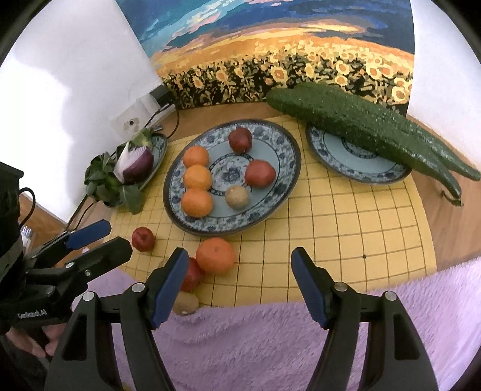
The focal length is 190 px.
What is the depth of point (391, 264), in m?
0.117
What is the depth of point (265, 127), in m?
0.234
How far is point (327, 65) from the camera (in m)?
0.193
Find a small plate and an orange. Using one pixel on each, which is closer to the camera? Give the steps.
Small plate: pixel (274, 146), depth ≈ 22.1 cm
Orange: pixel (216, 257), depth ≈ 14.9 cm
Compare the depths: 14.9 < 22.1
Closer to the camera: orange
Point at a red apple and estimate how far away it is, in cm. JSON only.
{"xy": [142, 236], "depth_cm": 19.3}
